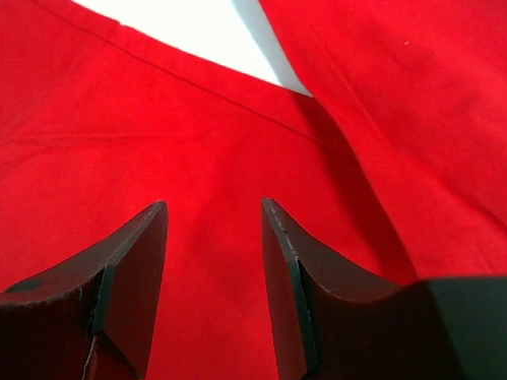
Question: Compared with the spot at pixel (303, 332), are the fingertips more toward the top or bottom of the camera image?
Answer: top

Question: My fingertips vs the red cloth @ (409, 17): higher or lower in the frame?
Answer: lower

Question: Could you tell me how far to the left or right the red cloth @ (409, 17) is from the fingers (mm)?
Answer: right 119 millimeters

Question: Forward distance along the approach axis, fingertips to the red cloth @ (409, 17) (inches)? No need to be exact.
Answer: 6 inches

